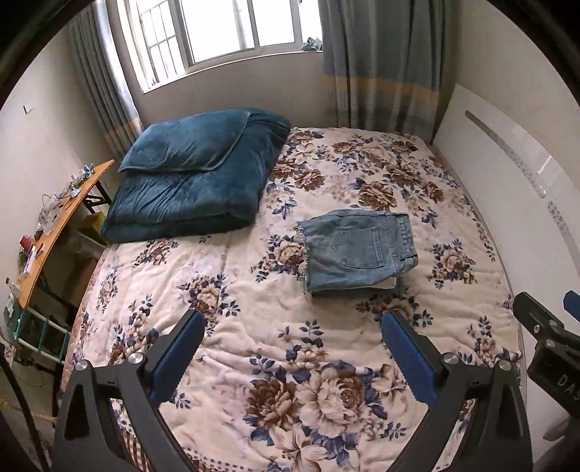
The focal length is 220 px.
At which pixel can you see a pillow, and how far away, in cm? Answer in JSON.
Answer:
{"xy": [188, 142], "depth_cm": 85.6}

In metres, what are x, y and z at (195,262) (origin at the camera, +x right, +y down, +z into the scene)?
(-0.350, 0.058, 0.751)

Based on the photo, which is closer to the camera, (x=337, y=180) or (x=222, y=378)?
(x=222, y=378)

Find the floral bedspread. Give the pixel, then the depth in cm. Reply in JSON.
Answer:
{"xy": [276, 320], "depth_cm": 60.5}

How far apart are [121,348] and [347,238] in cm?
85.5

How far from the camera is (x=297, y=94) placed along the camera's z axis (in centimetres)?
127.1

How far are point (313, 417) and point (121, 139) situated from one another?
231.8cm

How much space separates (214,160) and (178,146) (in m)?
0.240

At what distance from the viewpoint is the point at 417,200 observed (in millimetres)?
824

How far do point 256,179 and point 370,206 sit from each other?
46.6 centimetres

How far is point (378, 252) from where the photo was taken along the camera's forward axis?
568mm

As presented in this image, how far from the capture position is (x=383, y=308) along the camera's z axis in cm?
59.2

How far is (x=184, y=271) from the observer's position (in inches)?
28.71

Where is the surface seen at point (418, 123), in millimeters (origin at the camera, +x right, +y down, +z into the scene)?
(878, -853, 1182)

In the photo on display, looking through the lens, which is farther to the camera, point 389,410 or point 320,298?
point 320,298

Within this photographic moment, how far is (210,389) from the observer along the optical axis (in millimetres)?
484

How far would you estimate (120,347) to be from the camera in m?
0.551

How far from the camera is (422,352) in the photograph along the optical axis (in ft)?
0.265

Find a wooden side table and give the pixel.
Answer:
(61, 219)

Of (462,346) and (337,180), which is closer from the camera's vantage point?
(462,346)
